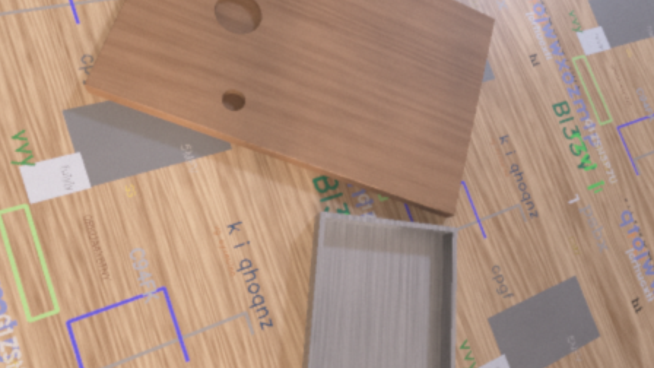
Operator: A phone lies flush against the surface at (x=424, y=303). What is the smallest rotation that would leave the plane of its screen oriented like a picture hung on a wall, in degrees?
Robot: 90°.
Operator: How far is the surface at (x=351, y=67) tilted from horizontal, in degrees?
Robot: 0°.
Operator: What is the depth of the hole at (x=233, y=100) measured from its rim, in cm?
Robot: 0.5 centimetres.
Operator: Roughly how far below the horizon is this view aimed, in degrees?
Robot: 71°.
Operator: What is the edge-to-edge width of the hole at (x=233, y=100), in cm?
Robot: 1.2 centimetres.
